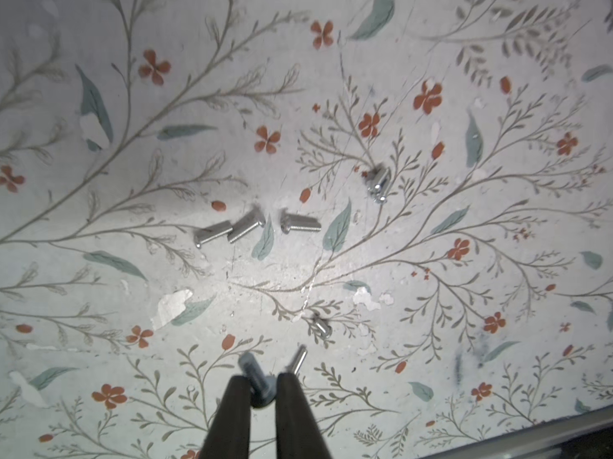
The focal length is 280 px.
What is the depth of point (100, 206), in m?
0.144
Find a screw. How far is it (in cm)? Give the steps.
Pixel: (222, 228)
Opposite edges: (194, 241), (229, 222)
Span in the image = sqrt((229 - 194)**2 + (241 - 222)**2) = 40 px
Physical span ~ 2.2 cm
Depth = focal length * physical span / span in the image = 280 * 2.2 / 40 = 15.4 cm
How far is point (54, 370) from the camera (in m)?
0.167
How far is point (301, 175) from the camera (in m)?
0.154
